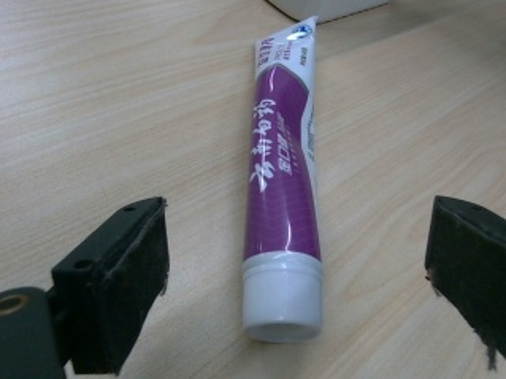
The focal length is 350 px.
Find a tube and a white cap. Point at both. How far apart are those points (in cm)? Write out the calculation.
Tube: at (281, 249), depth ~ 11.9 cm
White cap: at (281, 273), depth ~ 11.5 cm
Difference in the image plane ~ 0.7 cm
Depth difference = 11.9 - 11.5 = 0.4 cm
Straight-line distance = sqrt(difference in the image plane**2 + depth difference**2) = sqrt(0.7**2 + 0.4**2) = 0.8 cm
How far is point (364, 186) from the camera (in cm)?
18.2
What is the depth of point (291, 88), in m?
0.176
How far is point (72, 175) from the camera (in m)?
0.147
